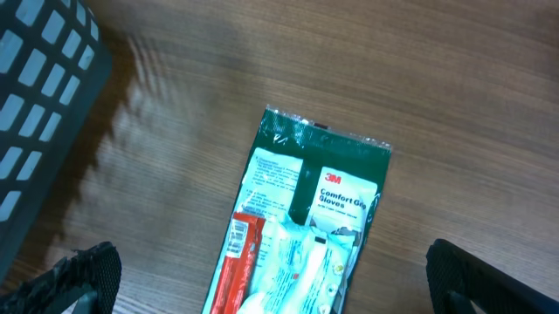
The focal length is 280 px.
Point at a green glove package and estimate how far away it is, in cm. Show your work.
Pixel: (315, 174)
Edge pixels: (235, 204), (365, 243)
Span in the image = sqrt((365 - 235)^2 + (243 - 204)^2) = 136 px
Actual span: about 13.7 cm
Distance from the camera = focal length * actual span / span in the image = 280 * 13.7 / 136 = 28.2 cm
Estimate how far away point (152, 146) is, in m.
0.300
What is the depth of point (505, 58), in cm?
33.1
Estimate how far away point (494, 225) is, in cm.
29.6
